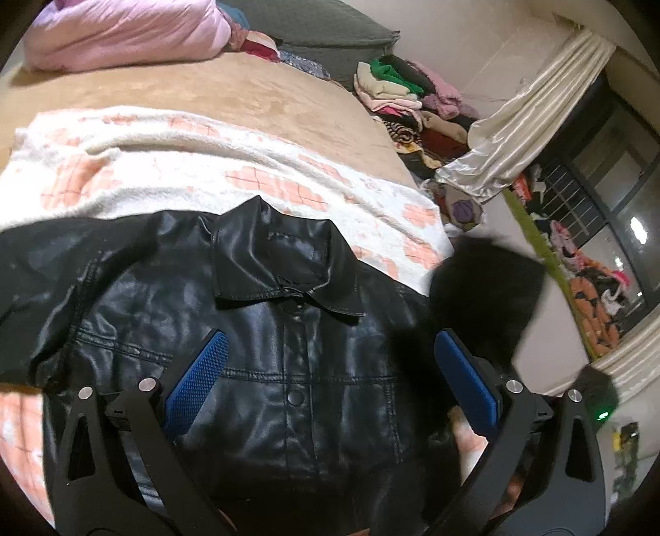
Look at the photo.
> Depth-wise, how much farther is pixel (335, 258) than pixel (192, 386)?
around 0.246 meters
> Say how much deeper pixel (470, 223) sits than pixel (328, 276).
around 1.100 meters
> What is the distance between the camera and the black leather jacket near (264, 330)?
around 0.241 meters
